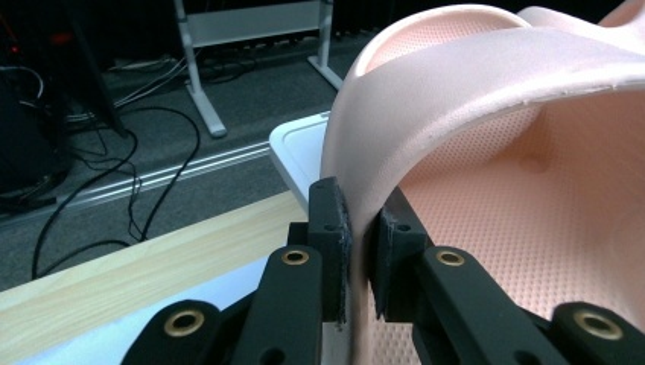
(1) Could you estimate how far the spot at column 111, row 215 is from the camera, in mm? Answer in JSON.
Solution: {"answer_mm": 1183}
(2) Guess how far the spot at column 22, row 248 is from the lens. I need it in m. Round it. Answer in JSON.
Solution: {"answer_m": 1.07}
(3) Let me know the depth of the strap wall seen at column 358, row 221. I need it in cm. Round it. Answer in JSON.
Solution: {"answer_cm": 9}
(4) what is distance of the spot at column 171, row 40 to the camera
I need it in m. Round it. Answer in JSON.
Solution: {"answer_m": 1.88}
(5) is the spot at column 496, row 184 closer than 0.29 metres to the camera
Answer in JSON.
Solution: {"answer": true}
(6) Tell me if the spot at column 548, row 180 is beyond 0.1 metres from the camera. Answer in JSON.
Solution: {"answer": true}
